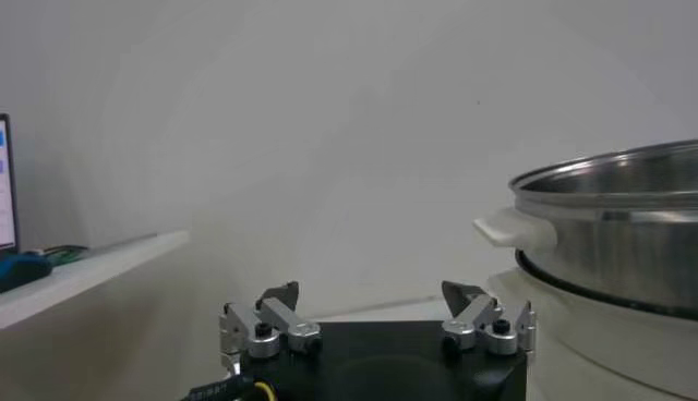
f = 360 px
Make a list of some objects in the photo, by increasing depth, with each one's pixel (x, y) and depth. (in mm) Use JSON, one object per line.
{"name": "stainless steel pot", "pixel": [623, 227], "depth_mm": 208}
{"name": "white shelf", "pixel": [67, 281], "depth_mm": 349}
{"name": "dark blue computer mouse", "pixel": [15, 270], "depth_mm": 357}
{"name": "laptop", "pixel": [16, 269], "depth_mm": 357}
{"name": "white shelf", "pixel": [431, 308], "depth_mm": 596}

